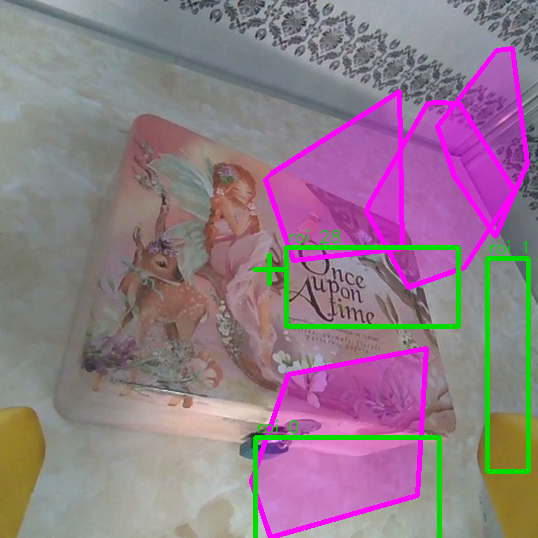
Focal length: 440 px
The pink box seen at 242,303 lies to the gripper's left.
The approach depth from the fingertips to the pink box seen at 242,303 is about 14.7 cm.
